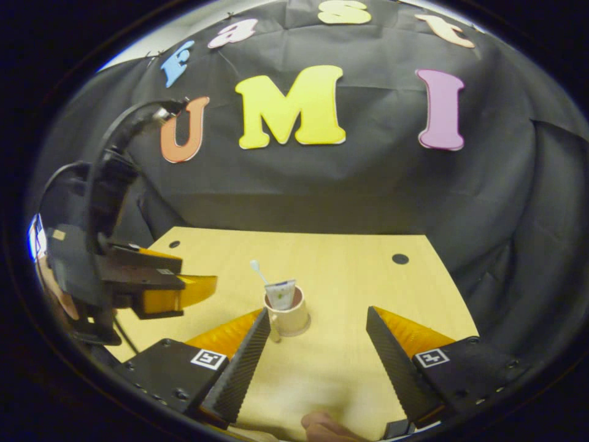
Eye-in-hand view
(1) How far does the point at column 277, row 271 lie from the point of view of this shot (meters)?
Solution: It's roughly 0.534 m from the lens.
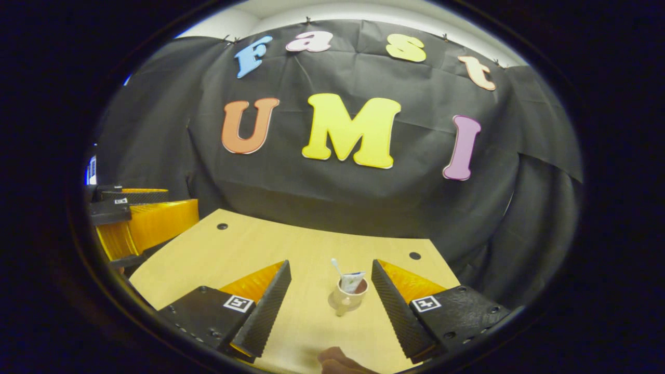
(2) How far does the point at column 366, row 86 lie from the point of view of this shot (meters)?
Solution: It's roughly 0.547 m from the lens.
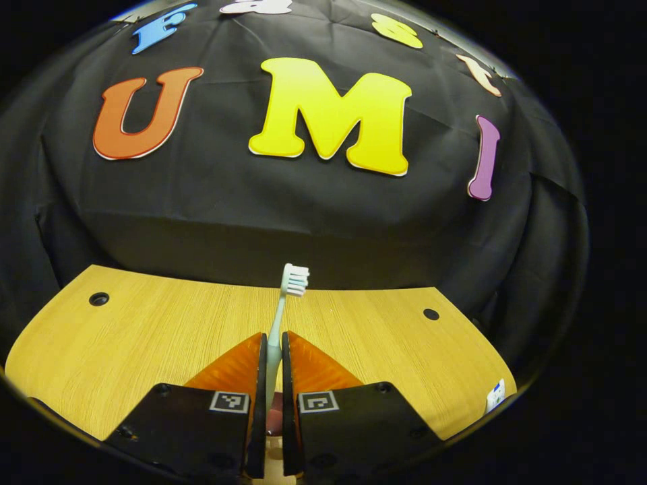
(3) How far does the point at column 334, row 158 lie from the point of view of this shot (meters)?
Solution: It's roughly 0.423 m from the lens.
